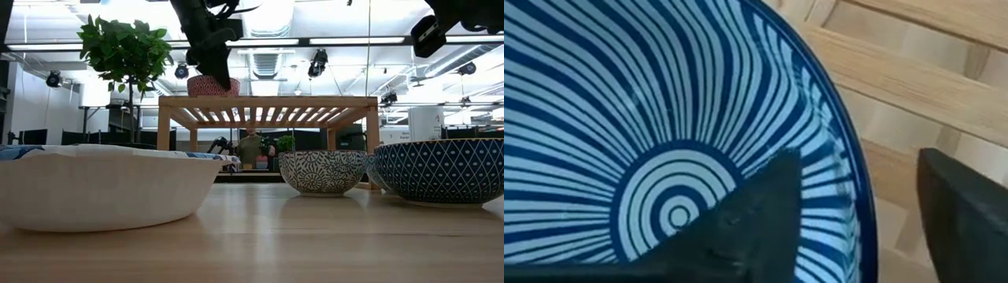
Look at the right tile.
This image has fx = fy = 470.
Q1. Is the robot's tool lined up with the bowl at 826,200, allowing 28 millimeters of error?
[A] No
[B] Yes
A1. [B] Yes

